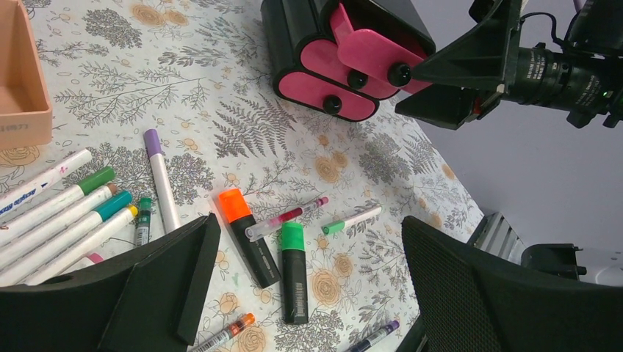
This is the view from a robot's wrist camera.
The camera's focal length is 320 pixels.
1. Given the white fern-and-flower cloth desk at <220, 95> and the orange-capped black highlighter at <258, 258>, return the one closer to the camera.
the orange-capped black highlighter
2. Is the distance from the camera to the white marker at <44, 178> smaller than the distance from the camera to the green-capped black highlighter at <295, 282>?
yep
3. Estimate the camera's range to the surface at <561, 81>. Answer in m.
0.318m
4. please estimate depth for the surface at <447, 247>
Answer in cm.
10.0cm
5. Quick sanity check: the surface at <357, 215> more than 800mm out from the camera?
nope
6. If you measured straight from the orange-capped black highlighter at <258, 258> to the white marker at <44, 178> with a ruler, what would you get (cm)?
18.7cm
